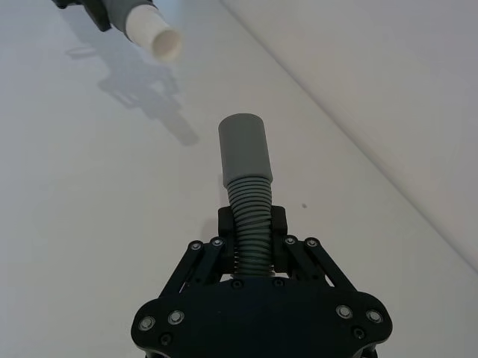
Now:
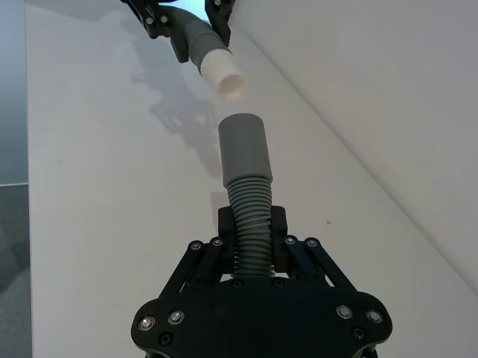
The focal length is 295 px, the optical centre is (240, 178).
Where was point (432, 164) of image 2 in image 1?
[415, 125]
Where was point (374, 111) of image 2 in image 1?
[348, 67]
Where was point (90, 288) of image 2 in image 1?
out of view
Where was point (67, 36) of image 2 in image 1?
out of view
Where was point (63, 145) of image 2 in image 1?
out of view
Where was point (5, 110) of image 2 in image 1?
out of view
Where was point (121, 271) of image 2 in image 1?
[32, 296]
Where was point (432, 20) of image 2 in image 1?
out of view
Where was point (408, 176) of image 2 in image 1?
[389, 141]
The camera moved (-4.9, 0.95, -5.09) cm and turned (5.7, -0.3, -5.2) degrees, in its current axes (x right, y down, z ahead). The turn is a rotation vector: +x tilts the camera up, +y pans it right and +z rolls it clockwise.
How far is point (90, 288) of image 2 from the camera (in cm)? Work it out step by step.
Same point in image 1: out of view, so can't triangulate
Depth ≈ 22.3 cm
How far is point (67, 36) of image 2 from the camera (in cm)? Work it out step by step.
Same point in image 1: out of view, so can't triangulate
Depth ≈ 45.8 cm
